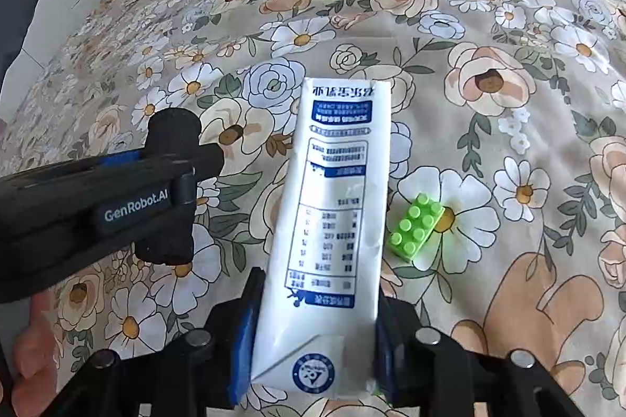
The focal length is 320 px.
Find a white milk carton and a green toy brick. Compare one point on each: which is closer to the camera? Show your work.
White milk carton: pixel (315, 332), depth ≈ 9.0 cm
Green toy brick: pixel (415, 227), depth ≈ 20.6 cm
Comparison: 9.0 < 20.6
Answer: white milk carton
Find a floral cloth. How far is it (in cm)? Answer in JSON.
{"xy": [564, 104], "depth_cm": 21.4}
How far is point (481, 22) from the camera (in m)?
0.274
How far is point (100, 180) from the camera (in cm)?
7.6
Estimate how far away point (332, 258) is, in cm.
10.0
